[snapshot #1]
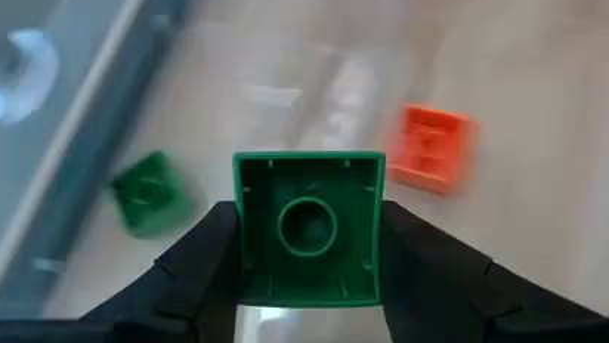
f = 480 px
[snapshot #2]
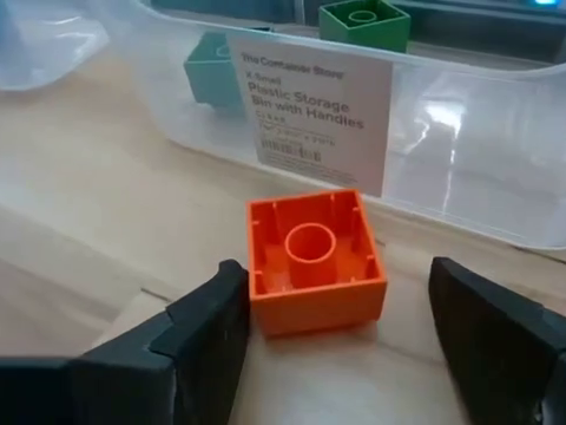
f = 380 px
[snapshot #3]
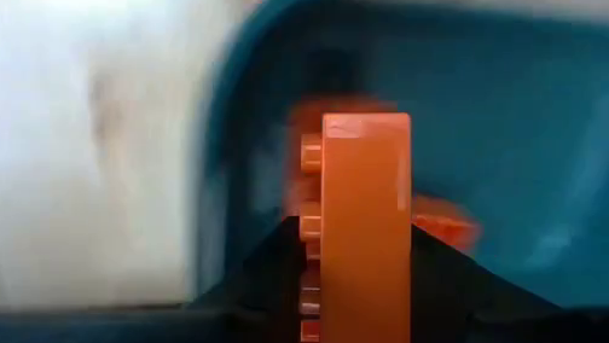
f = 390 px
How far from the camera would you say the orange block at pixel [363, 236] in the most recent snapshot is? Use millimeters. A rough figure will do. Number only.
79

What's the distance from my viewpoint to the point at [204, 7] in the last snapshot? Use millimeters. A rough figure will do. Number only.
139

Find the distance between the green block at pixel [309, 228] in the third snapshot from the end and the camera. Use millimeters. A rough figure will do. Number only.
104

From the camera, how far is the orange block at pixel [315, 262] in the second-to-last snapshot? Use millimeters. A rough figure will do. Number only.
94

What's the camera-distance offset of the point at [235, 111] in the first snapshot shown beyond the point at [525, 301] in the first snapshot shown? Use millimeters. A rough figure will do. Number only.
183

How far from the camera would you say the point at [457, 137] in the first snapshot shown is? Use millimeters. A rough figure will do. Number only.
214

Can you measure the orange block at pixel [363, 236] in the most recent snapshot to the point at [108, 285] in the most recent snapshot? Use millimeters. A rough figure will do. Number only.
155

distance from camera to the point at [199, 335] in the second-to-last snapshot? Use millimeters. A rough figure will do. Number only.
69

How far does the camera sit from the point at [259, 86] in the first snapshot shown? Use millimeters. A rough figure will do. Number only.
251

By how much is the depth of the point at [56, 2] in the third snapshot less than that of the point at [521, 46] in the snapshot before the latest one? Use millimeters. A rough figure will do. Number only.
54

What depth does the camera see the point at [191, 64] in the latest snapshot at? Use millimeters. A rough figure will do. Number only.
147

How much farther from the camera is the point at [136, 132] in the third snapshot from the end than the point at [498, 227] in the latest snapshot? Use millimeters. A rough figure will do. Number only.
37

